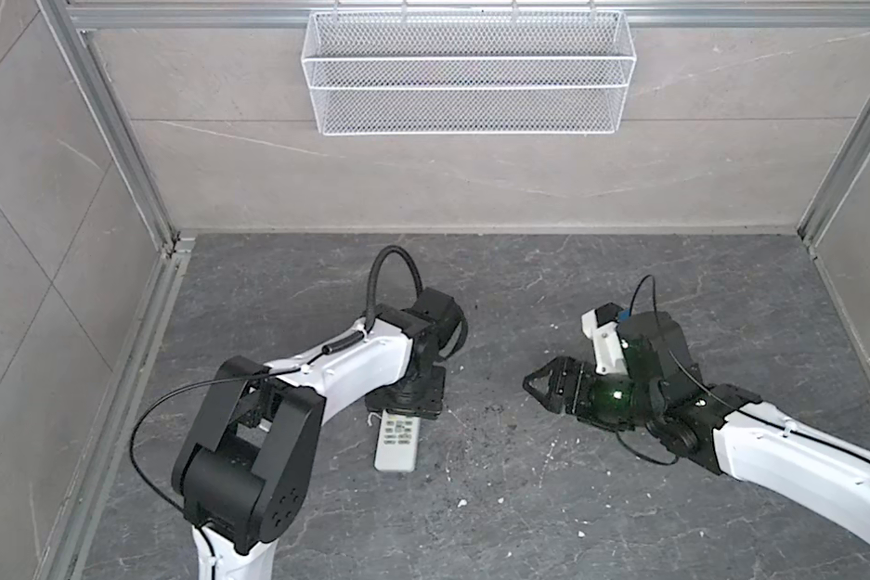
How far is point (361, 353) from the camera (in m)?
0.646
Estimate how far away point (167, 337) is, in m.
1.093
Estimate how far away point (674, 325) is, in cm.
68.8
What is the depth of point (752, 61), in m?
1.011
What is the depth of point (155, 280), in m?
1.231
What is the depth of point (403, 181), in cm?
117.9
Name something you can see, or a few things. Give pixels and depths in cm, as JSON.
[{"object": "white wire mesh basket", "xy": [371, 82], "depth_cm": 89.6}]
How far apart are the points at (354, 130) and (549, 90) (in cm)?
28.0
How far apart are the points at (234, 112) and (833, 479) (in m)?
0.945
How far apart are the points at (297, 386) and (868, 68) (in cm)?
97.4
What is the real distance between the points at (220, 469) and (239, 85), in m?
0.690
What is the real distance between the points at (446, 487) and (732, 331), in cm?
53.4
